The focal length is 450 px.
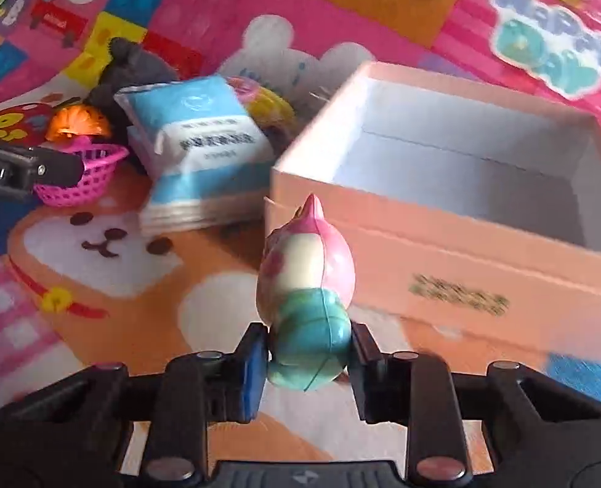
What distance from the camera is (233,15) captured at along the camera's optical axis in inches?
16.22

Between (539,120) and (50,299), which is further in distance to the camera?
(539,120)

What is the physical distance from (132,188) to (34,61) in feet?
1.216

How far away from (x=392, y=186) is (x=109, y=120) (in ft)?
0.745

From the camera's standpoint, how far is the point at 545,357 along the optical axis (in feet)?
0.681

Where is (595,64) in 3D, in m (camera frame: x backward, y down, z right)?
(-0.335, -0.162, 0.271)

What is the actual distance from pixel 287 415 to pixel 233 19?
1.236 feet

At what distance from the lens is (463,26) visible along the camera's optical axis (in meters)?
0.362

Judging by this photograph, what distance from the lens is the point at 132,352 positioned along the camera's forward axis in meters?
0.201

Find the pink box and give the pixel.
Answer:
(472, 205)

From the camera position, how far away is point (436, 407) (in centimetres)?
7.5

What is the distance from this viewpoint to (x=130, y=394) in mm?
86

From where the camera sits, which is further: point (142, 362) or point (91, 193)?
point (91, 193)

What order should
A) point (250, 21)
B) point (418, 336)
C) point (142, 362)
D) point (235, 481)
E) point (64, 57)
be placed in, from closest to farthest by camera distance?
1. point (235, 481)
2. point (142, 362)
3. point (418, 336)
4. point (250, 21)
5. point (64, 57)

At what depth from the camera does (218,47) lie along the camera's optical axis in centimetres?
42.0

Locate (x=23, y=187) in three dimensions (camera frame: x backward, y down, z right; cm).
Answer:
(-16.7, -2.3, -11.7)

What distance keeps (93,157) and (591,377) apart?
0.322m

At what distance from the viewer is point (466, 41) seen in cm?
36.3
